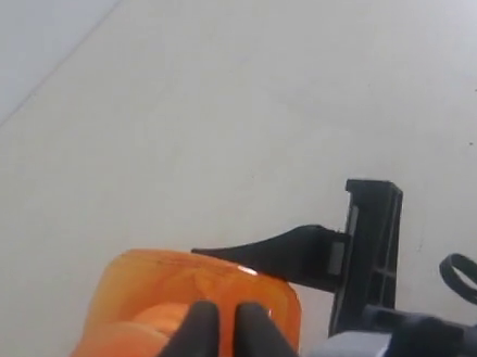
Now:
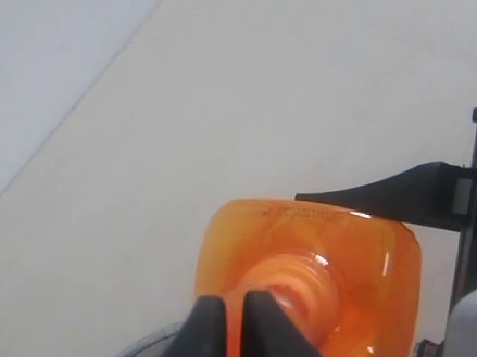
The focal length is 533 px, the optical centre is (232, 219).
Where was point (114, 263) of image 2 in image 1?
[19, 320]
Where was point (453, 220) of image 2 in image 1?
[328, 281]
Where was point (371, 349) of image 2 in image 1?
out of view
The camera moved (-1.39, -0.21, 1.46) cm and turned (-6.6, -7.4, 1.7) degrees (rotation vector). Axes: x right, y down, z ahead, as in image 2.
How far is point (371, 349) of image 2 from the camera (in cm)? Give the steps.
Match in image 1: out of view, so can't triangulate
Depth by eye ≈ 20.0 cm
